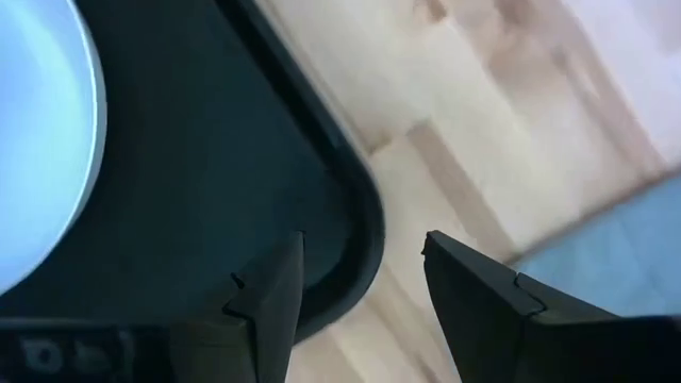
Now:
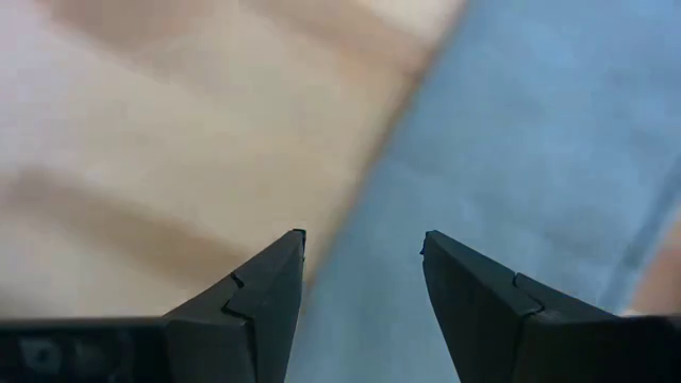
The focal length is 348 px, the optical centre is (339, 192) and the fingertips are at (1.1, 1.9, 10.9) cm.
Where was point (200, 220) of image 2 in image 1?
[488, 191]
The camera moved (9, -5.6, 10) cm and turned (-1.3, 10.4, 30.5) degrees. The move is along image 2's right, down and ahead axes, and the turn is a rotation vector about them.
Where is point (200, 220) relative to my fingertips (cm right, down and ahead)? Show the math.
Same point in image 1: (488, 191)
Lens distortion: small
Without the rotation = (488, 191) rotated by (1.3, -10.4, -30.5) degrees = (399, 128)
Parallax in x = 399 - 200 = 199 px
Pixels from centre = 399 - 339 = 60 px
Depth = (focal length * move right - pixels from centre * move ahead) / parallax = (348 * 9 - 60 * 10) / 199 = (3132 - 600) / 199 = 2532 / 199 = 12.7 cm
Right of the camera = (x - centre x) * depth / focal length = (200 - 339) * 12.7 / 348 = -5.1 cm
Down from the camera = (y - centre y) * depth / focal length = (220 - 192) * 12.7 / 348 = 1.0 cm
Offset = (right, down, depth) - fingertips = (-5.1, 1.0, 12.7) - (1.1, 1.9, 10.9) = (-6.2, -0.9, 1.8) cm
Would the fingertips close on that exact spot? no
